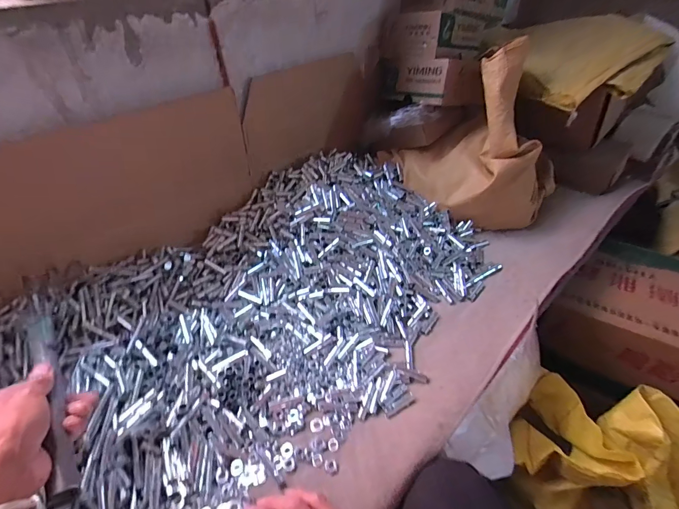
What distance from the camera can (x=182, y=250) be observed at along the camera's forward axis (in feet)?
2.04

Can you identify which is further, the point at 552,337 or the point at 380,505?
the point at 552,337

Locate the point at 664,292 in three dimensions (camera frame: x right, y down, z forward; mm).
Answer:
(653, 77, 701)

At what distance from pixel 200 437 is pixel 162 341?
0.480ft

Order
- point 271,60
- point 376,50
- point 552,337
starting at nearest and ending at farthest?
point 271,60
point 376,50
point 552,337

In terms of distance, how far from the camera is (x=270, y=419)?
0.43m

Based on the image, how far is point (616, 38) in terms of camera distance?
626 millimetres

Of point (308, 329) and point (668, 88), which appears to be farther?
point (668, 88)

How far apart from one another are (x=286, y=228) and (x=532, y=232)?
45.1cm

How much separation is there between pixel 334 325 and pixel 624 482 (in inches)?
16.93

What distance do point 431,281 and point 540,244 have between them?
218 millimetres

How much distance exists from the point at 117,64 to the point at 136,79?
2.6cm

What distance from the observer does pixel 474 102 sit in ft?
2.31

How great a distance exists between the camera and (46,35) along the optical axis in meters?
0.40

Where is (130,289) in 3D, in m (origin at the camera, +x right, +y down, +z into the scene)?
(-0.317, 0.054, 0.531)

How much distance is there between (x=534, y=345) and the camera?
0.55 meters

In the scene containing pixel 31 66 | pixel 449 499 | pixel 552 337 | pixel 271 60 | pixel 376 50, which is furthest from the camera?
pixel 552 337

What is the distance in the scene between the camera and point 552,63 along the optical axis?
0.67 meters

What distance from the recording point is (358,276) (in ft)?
1.84

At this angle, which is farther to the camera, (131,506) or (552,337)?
(552,337)

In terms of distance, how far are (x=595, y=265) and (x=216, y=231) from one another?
0.78m

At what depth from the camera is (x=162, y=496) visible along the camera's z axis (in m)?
0.37

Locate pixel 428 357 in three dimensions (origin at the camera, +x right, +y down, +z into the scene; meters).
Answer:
(0.127, 0.147, 0.500)
